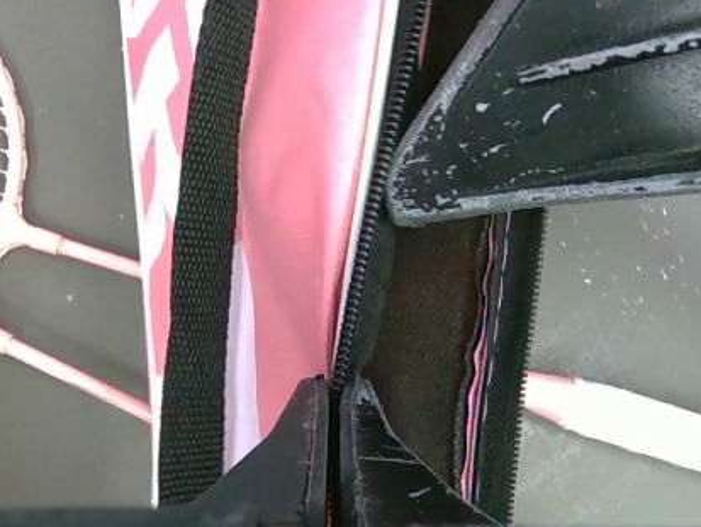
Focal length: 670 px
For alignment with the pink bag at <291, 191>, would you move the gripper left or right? left
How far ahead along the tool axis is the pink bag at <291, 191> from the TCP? approximately 4.1 centimetres
